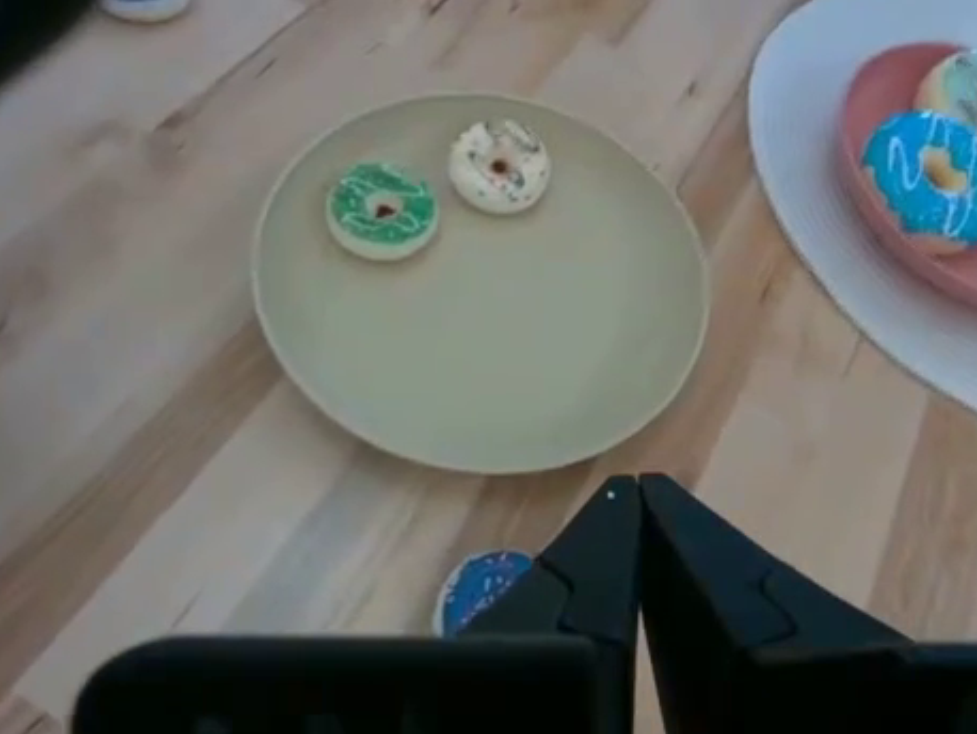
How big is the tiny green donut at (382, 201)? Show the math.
Real span ≈ 4.8 cm
Endpoints: (327, 211), (438, 211)
Span in pixels = 438 - 327 = 111 px
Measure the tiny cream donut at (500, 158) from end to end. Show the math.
Real span ≈ 4.8 cm
Endpoints: (449, 167), (549, 167)
Span in pixels = 549 - 449 = 100 px
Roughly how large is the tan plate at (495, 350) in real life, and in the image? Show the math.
Real span ≈ 19.5 cm
Endpoints: (254, 283), (707, 283)
Span in pixels = 707 - 254 = 453 px
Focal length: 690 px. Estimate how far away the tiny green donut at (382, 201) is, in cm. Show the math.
Distance from the camera = focal length · real span / span in pixels = 690 · 4.8 / 111 = 29.8 cm
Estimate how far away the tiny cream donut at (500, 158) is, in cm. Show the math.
Distance from the camera = focal length · real span / span in pixels = 690 · 4.8 / 100 = 33.1 cm
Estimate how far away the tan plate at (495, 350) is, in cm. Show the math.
Distance from the camera = focal length · real span / span in pixels = 690 · 19.5 / 453 = 29.7 cm
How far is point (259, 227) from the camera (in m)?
0.286
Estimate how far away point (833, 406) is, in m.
0.335
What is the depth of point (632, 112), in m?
0.395
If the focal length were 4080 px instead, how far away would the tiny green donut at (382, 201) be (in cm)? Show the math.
Distance from the camera = focal length · real span / span in pixels = 4080 · 4.8 / 111 = 176.4 cm
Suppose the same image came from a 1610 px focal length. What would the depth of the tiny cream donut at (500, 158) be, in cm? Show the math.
Distance from the camera = focal length · real span / span in pixels = 1610 · 4.8 / 100 = 77.3 cm
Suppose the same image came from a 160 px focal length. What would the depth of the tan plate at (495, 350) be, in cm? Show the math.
Distance from the camera = focal length · real span / span in pixels = 160 · 19.5 / 453 = 6.9 cm
